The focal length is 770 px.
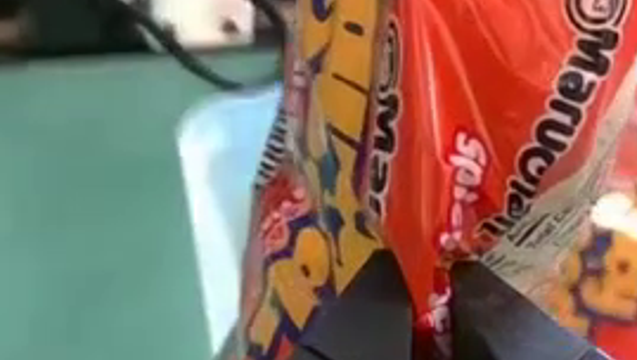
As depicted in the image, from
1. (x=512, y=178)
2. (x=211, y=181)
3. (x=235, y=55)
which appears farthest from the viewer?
(x=235, y=55)

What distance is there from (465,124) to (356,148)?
0.02 meters

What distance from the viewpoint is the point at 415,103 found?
0.09 metres

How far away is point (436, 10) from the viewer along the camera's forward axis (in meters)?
0.09

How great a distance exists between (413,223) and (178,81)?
12.77 inches

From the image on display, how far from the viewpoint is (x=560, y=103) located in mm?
94

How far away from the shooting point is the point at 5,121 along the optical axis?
0.39 meters

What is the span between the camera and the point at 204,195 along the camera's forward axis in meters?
0.30

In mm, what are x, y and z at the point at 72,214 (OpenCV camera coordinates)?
(-112, 16, 359)

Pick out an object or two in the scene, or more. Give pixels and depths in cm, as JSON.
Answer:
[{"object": "red-orange packet", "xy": [477, 72], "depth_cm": 9.4}]

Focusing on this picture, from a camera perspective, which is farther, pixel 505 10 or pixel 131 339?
pixel 131 339

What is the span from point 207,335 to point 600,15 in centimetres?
25.6

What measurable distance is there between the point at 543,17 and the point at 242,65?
31.1 centimetres

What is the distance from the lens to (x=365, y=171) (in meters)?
0.10

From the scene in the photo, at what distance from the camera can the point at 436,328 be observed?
0.299ft

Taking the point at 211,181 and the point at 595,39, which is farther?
the point at 211,181

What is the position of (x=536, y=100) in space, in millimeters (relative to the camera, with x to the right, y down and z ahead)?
(27, -10, 94)

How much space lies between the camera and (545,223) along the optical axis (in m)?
0.10
